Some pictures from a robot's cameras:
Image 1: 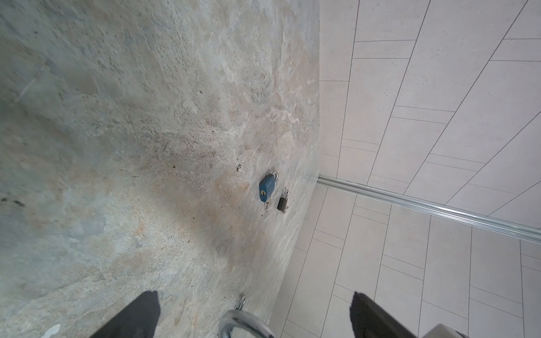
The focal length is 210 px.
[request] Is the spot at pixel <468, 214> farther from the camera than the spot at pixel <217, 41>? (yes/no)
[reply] yes
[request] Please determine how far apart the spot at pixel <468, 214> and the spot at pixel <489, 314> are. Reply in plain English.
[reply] The distance separating the spot at pixel <468, 214> and the spot at pixel <489, 314> is roughly 0.293 m.
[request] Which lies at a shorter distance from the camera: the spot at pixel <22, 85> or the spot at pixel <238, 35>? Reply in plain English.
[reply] Of the spot at pixel <22, 85> and the spot at pixel <238, 35>, the camera is closer to the spot at pixel <22, 85>.
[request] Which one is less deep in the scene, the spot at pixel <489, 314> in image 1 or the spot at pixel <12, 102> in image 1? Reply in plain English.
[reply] In the depth comparison of the spot at pixel <489, 314> in image 1 and the spot at pixel <12, 102> in image 1, the closer one is the spot at pixel <12, 102> in image 1.
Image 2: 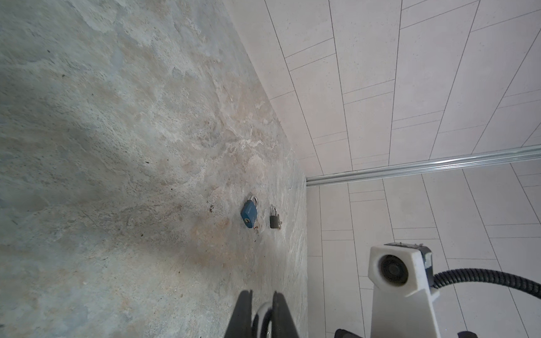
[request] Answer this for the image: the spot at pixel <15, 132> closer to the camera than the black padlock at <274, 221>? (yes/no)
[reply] yes
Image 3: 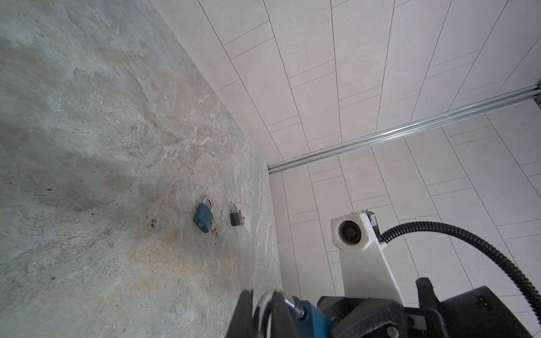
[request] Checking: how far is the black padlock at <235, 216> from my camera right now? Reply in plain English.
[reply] The black padlock at <235, 216> is at a depth of 0.480 m.
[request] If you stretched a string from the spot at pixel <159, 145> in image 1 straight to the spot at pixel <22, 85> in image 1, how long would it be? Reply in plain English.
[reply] The estimated distance from the spot at pixel <22, 85> in image 1 to the spot at pixel <159, 145> in image 1 is 0.080 m.
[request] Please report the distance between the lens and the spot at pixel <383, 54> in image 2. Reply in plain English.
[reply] Measured from the camera, the spot at pixel <383, 54> in image 2 is 0.547 m away.
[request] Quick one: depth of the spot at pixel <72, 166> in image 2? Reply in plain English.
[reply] The spot at pixel <72, 166> in image 2 sits 0.152 m from the camera.
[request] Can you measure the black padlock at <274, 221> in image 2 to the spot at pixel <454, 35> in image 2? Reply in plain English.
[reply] From the black padlock at <274, 221> in image 2 to the spot at pixel <454, 35> in image 2 it is 0.551 m.
